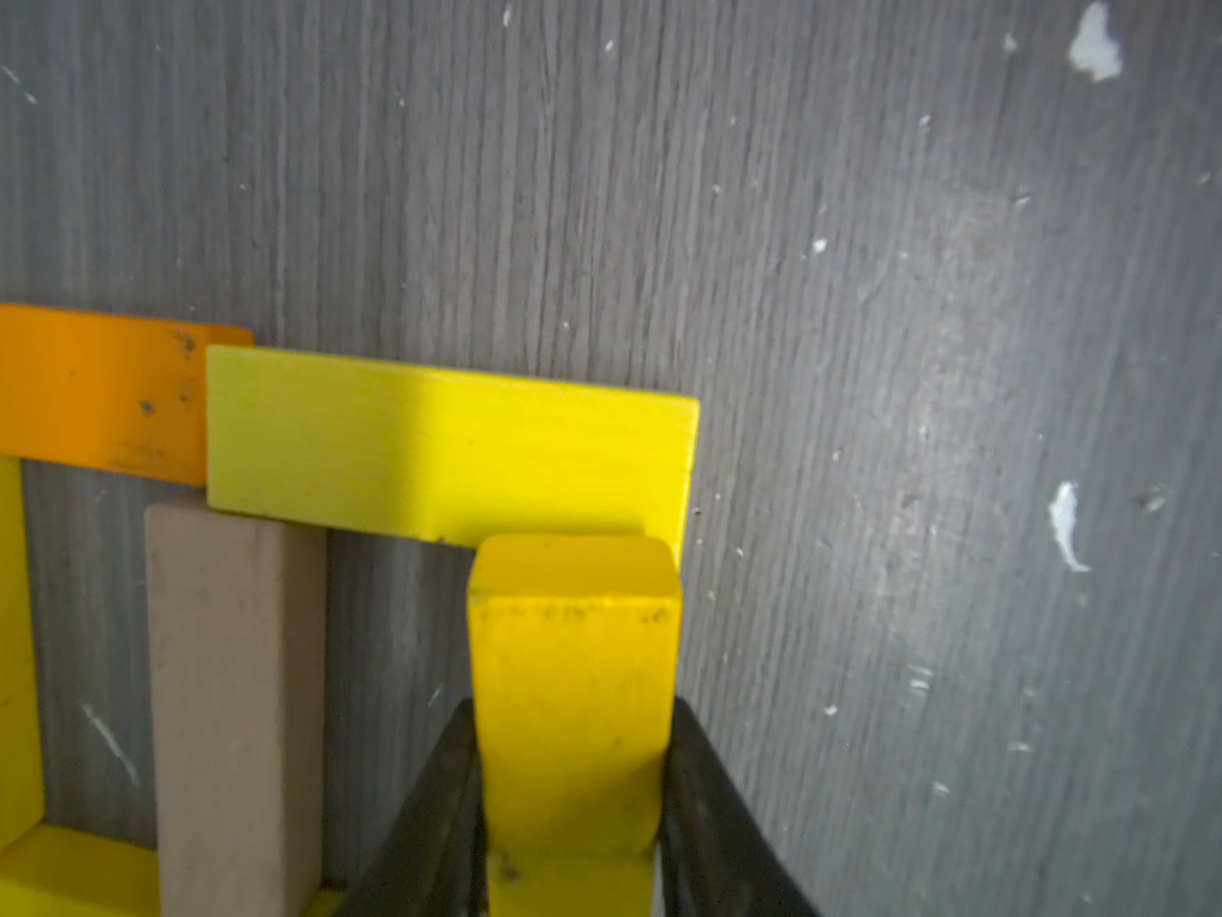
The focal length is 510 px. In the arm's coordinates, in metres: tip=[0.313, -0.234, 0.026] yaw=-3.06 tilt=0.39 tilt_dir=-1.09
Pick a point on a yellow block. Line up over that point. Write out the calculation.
Yellow block: at (572, 691)
Going straight down, the gripper lands at: (564, 730)
Offset right in the picture ≈ 0.004 m
Offset up in the picture ≈ 0.018 m
Picture right, in the arm's axes = (cos(yaw), sin(yaw)) = (cos(-3.06), sin(-3.06)) = (-0.997, -0.082)
Picture up, in the arm's axes = (-sin(yaw), cos(yaw)) = (0.082, -0.997)
Move = offset right × picture right + offset up × picture up = 0.004 × (-0.997, -0.082) + 0.018 × (0.082, -0.997) = (-0.003, -0.018) m
New position = tip + move = (0.313, -0.234) + (-0.003, -0.018) = (0.310, -0.252) m
Length of the move = √((-0.003)² + (-0.018)²) = 0.018 m
Lined up already (within 0.02 m)? 0.018 < 0.02, so yes
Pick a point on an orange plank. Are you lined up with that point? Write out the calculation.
Orange plank: at (8, 381)
Going straight down, the gripper lands at: (564, 730)
Offset right in the picture ≈ -0.109 m
Offset up in the picture ≈ 0.060 m
Picture right, in the arm's axes = (cos(yaw), sin(yaw)) = (cos(-3.06), sin(-3.06)) = (-0.997, -0.082)
Picture up, in the arm's axes = (-sin(yaw), cos(yaw)) = (0.082, -0.997)
Move = offset right × picture right + offset up × picture up = -0.109 × (-0.997, -0.082) + 0.060 × (0.082, -0.997) = (0.114, -0.051) m
New position = tip + move = (0.313, -0.234) + (0.114, -0.051) = (0.427, -0.285) m
Length of the move = √(0.114² + (-0.051)²) = 0.125 m
Lined up (within 0.02 m)? 0.125 ≥ 0.02, so no
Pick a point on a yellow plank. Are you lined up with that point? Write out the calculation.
Yellow plank: at (452, 453)
Going straight down, the gripper lands at: (564, 730)
Offset right in the picture ≈ -0.018 m
Offset up in the picture ≈ 0.049 m
Picture right, in the arm's axes = (cos(yaw), sin(yaw)) = (cos(-3.06), sin(-3.06)) = (-0.997, -0.082)
Picture up, in the arm's axes = (-sin(yaw), cos(yaw)) = (0.082, -0.997)
Move = offset right × picture right + offset up × picture up = -0.018 × (-0.997, -0.082) + 0.049 × (0.082, -0.997) = (0.022, -0.047) m
New position = tip + move = (0.313, -0.234) + (0.022, -0.047) = (0.335, -0.281) m
Length of the move = √(0.022² + (-0.047)²) = 0.052 m
Lined up (within 0.02 m)? 0.052 ≥ 0.02, so no
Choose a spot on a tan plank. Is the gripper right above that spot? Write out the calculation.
Tan plank: at (234, 698)
Going straight down, the gripper lands at: (564, 730)
Offset right in the picture ≈ -0.065 m
Offset up in the picture ≈ 0.002 m
Picture right, in the arm's axes = (cos(yaw), sin(yaw)) = (cos(-3.06), sin(-3.06)) = (-0.997, -0.082)
Picture up, in the arm's axes = (-sin(yaw), cos(yaw)) = (0.082, -0.997)
Move = offset right × picture right + offset up × picture up = -0.065 × (-0.997, -0.082) + 0.002 × (0.082, -0.997) = (0.065, 0.003) m
New position = tip + move = (0.313, -0.234) + (0.065, 0.003) = (0.378, -0.231) m
Length of the move = √(0.065² + 0.003²) = 0.065 m
Lined up (within 0.02 m)? 0.065 ≥ 0.02, so no
